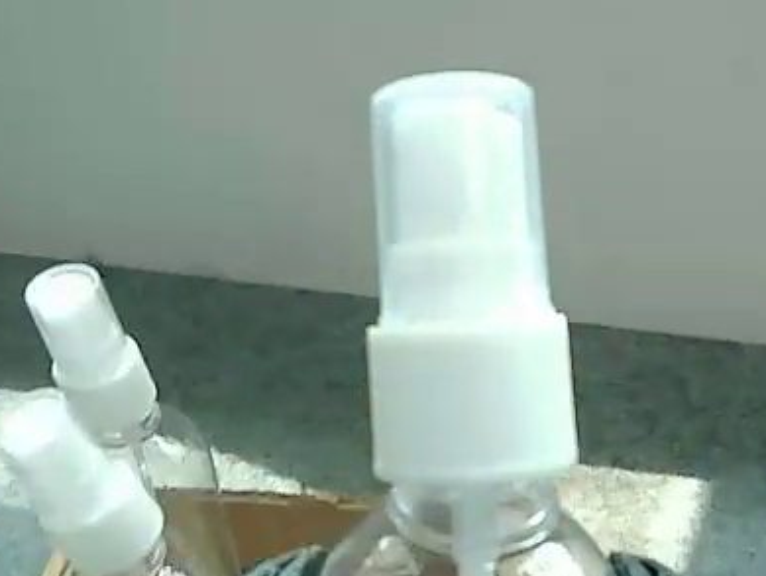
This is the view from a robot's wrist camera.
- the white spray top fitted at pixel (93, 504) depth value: 20cm
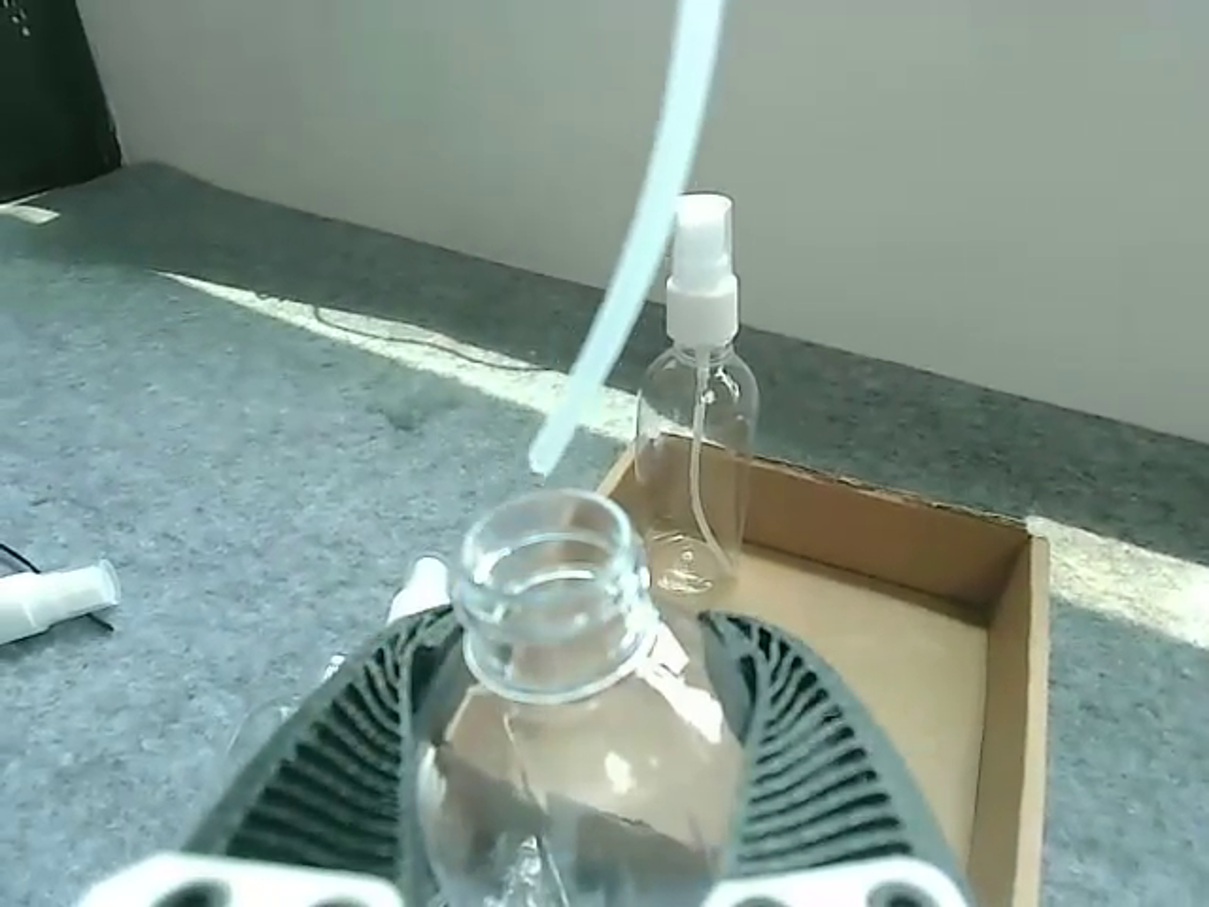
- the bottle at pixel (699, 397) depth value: 27cm
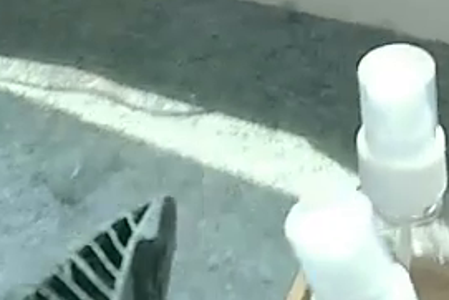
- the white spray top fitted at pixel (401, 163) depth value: 18cm
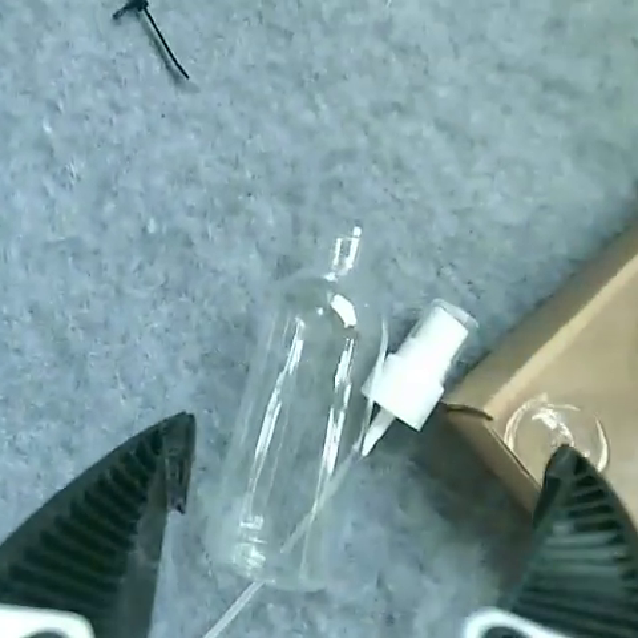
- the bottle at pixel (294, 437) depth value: 21cm
